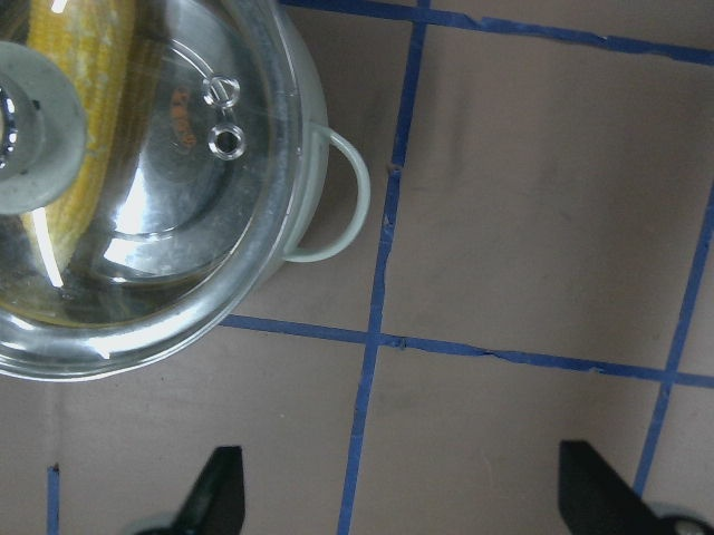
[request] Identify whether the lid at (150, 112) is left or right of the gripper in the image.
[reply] Left.
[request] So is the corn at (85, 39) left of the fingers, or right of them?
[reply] Left.
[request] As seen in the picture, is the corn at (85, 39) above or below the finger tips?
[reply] Above.
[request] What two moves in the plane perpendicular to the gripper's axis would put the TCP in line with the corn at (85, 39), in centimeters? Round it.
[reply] Left 16 cm; up 17 cm.
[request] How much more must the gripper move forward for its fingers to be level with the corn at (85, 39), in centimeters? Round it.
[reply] Approx. 13 cm.
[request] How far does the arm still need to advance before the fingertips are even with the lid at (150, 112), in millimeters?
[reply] Approx. 176 mm.
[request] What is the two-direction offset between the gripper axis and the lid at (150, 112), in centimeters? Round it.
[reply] Left 14 cm; up 14 cm.
